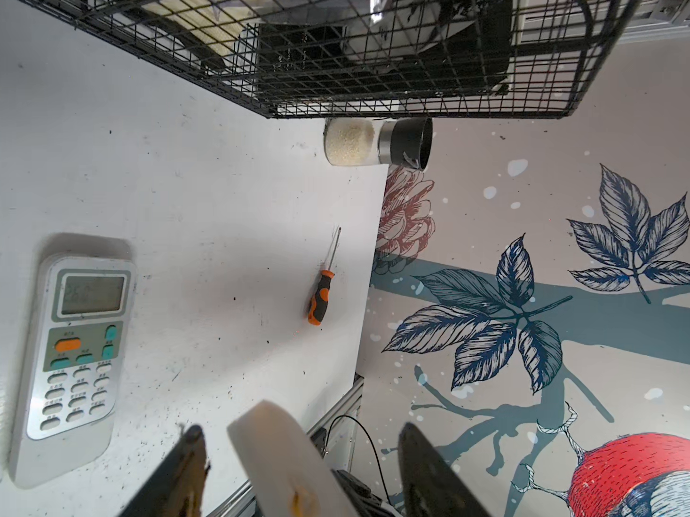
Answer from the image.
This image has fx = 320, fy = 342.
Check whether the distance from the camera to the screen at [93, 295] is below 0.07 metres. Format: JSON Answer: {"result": false}
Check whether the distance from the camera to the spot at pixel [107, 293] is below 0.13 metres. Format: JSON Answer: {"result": false}
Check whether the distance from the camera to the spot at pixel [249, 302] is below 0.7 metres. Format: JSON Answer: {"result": true}
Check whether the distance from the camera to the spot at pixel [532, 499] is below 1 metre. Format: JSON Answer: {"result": true}
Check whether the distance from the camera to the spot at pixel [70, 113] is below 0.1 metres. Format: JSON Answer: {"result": false}
